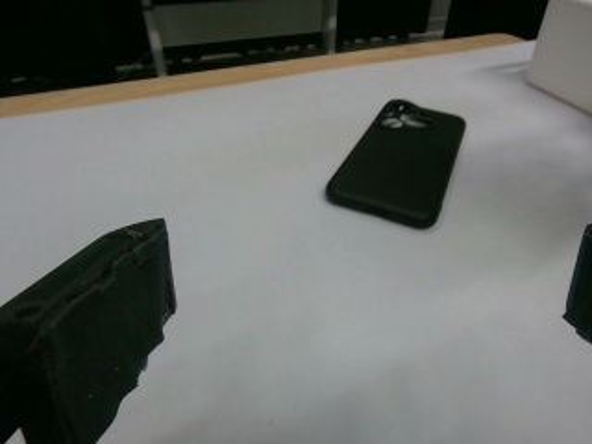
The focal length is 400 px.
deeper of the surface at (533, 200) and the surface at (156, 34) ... the surface at (156, 34)
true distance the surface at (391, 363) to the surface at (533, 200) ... 17.8 cm
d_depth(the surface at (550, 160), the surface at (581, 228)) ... 6.5 cm
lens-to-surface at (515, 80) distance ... 45.1 cm
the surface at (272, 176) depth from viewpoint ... 29.7 cm
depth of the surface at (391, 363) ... 18.2 cm
